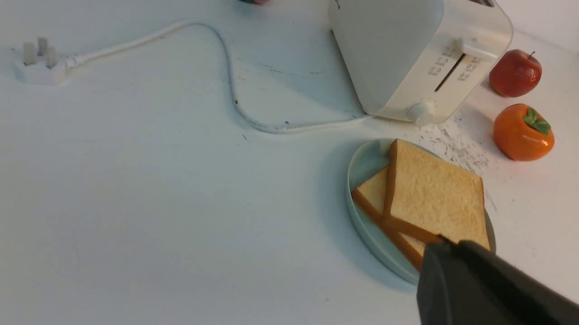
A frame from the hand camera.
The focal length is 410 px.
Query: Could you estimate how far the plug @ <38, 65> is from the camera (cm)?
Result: 35.1 cm.
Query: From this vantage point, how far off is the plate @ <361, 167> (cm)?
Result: 45.8 cm.
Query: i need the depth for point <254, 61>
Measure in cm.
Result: 50.0 cm.
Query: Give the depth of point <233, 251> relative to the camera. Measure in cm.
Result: 34.4 cm.
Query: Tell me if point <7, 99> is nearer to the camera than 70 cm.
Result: Yes.
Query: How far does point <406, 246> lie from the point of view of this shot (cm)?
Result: 39.4 cm.
